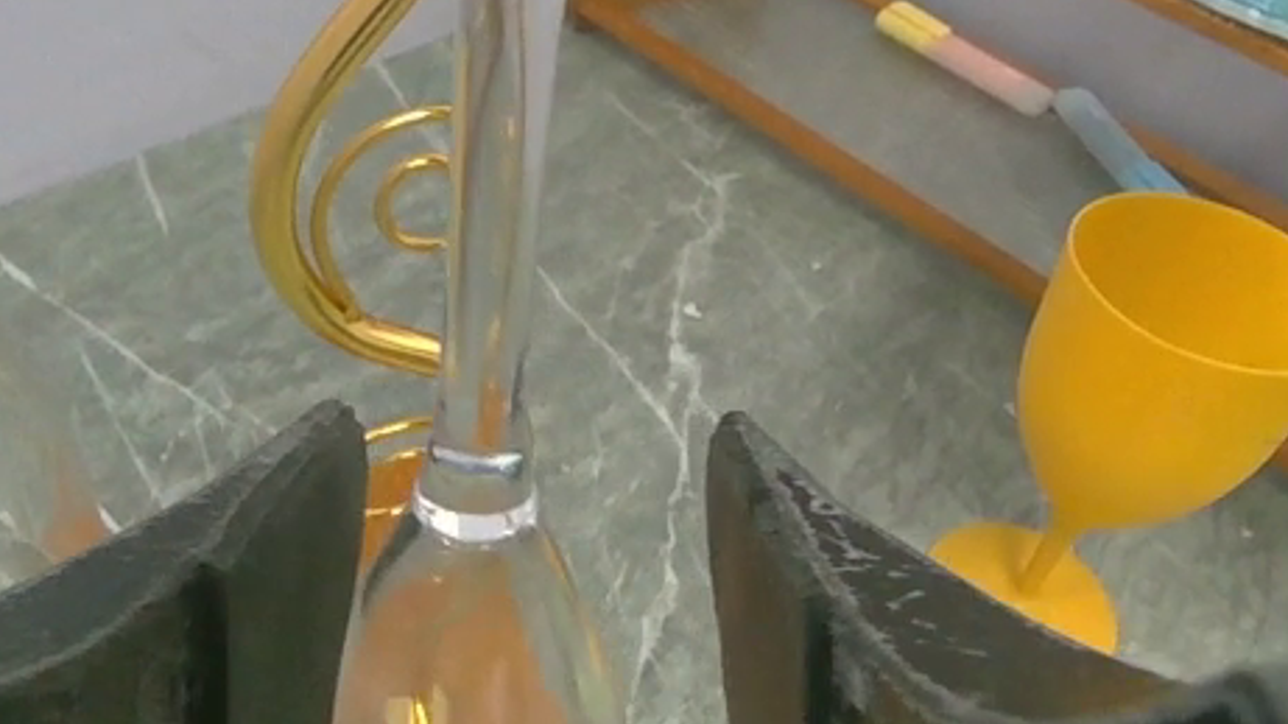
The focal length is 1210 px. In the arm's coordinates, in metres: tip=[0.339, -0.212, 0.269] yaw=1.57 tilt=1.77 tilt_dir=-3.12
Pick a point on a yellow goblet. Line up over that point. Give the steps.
Yellow goblet: at (1152, 359)
Spot straight below the gripper: below the image
Error right in the image ≈ 0.169 m
Error up in the image ≈ 0.140 m
Image right, in the arm's axes = (cos(yaw), sin(yaw)) = (cos(1.57), sin(1.57)) = (0.001, 1.000)
Image up, in the arm's axes = (-sin(yaw), cos(yaw)) = (-1.000, 0.001)
Move = error right · image right + error up · image up = 0.169 · (0.001, 1.000) + 0.140 · (-1.000, 0.001) = (-0.140, 0.169) m
Goal = tip + move = (0.339, -0.212) + (-0.140, 0.169) = (0.199, -0.043) m
Length of the move = √((-0.140)² + 0.169²) = 0.219 m
Lined up before the move (within 0.02 m)? 0.219 ≥ 0.02, so no
